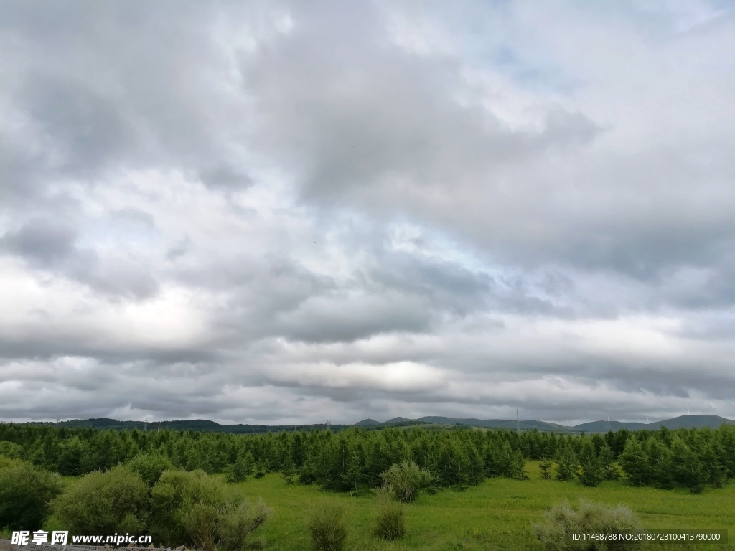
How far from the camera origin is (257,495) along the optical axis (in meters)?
55.3

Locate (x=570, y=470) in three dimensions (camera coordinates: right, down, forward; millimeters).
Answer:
(27390, 26324, 62906)

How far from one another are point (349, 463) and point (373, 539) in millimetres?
30752

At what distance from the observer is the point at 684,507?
4103 cm

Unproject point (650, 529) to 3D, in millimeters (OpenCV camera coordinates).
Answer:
(17291, 15538, 28438)

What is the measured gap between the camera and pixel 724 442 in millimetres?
63625

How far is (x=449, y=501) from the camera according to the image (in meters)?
49.5

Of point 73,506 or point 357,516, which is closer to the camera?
point 73,506

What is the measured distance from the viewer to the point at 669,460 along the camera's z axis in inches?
2228

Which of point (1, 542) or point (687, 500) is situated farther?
point (687, 500)

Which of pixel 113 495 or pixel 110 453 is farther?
pixel 110 453

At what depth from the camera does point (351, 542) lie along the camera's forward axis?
27250mm

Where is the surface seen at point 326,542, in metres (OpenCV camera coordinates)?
(-2.35, 15.16, 26.48)

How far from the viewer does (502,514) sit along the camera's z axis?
38.1 metres

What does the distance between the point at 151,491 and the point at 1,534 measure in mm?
8950

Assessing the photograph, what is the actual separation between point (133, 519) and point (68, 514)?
3.31 meters

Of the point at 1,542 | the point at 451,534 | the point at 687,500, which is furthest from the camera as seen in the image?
the point at 687,500

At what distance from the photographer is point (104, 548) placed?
21.6m

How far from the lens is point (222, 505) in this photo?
2727 cm

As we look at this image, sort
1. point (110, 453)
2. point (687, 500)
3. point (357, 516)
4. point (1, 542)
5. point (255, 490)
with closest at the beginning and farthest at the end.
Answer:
point (1, 542) → point (357, 516) → point (687, 500) → point (255, 490) → point (110, 453)

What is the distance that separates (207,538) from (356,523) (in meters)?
12.6

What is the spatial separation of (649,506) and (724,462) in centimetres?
2829

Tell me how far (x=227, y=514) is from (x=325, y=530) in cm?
566
